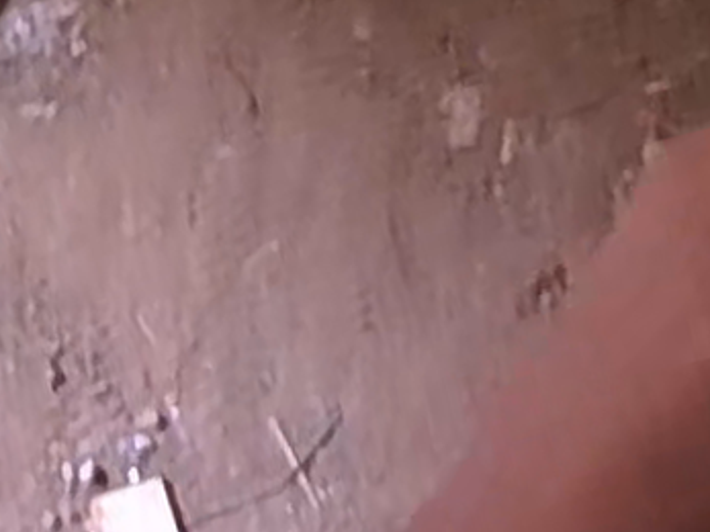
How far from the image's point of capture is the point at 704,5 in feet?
5.721

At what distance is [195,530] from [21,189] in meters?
0.407

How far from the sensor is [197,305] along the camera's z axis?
159.6 cm

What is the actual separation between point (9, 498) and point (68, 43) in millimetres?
491

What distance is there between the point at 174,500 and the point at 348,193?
14.53 inches

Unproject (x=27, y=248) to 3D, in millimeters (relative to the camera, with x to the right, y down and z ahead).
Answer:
(-345, -18, 1611)

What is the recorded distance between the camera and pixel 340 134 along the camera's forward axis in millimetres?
1640

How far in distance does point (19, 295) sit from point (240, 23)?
1.238 ft

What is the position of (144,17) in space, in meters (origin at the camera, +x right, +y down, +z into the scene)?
(-0.229, -0.270, 1.667)

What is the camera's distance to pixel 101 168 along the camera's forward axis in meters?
1.624

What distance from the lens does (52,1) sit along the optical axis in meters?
1.675

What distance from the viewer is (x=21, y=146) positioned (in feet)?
5.368

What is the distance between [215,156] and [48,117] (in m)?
0.189

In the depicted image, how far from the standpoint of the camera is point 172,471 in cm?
155.8

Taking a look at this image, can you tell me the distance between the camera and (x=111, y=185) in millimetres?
1618

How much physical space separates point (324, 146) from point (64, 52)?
0.989ft

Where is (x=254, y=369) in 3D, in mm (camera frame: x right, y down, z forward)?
(-104, 107, 1588)

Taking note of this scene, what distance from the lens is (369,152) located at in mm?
1640
